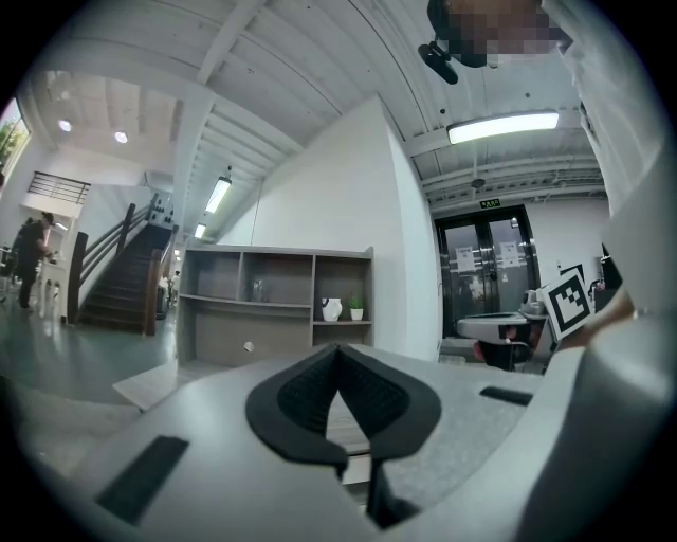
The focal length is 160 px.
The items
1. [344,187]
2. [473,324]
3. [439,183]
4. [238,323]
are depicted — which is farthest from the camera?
[439,183]

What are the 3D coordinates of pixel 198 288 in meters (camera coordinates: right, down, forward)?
(-0.712, 0.114, 0.671)

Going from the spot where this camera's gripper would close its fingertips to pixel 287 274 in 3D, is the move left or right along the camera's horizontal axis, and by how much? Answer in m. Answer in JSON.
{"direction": "left", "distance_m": 0.247}

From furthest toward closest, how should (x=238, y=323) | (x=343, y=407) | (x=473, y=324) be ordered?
(x=238, y=323), (x=343, y=407), (x=473, y=324)

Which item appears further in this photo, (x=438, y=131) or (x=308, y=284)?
(x=438, y=131)

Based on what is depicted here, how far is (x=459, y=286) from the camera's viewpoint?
2613mm

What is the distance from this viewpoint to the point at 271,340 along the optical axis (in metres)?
0.690

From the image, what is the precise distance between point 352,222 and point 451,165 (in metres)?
2.117

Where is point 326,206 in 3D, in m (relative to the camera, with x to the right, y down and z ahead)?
(-0.075, -0.449, 1.157)

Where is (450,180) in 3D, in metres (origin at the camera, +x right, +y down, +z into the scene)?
(1.684, -1.275, 1.900)

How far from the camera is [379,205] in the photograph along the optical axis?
866 millimetres

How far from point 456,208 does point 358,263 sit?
2.888 meters

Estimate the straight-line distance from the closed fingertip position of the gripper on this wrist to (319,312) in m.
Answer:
0.645

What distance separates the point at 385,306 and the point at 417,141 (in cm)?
191.3

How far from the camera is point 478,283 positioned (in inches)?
94.01

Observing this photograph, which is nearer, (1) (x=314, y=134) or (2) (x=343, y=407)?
(2) (x=343, y=407)

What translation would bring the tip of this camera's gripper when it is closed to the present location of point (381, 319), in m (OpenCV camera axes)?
(0.217, 0.210, 0.648)

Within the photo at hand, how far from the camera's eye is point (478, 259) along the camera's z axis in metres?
2.435

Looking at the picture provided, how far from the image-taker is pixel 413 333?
74.4cm

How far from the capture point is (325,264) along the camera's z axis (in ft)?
2.591

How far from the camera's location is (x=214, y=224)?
3640 millimetres

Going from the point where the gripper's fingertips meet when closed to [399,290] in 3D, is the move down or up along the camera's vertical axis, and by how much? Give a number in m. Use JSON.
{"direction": "down", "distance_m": 0.061}

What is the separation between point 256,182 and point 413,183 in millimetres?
2382

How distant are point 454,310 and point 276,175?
3.791m

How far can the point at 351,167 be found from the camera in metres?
1.053

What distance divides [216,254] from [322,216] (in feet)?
2.499

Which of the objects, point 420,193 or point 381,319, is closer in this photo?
point 381,319
